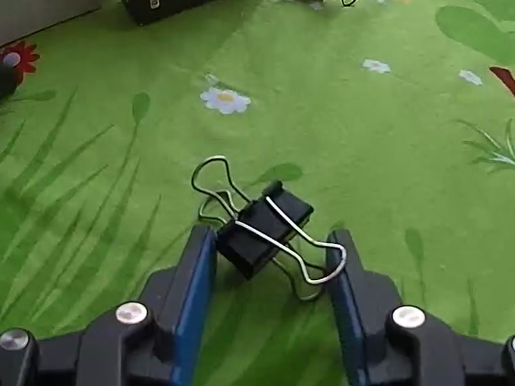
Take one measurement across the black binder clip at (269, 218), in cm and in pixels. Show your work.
Actual size ≈ 2.8 cm
Opposite edges: (228, 260), (294, 194)
Apparent size = √((294 - 228)² + (260 - 194)²) = 93 px
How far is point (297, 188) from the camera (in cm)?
14.5
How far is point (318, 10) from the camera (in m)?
0.222
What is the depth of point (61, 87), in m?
0.178
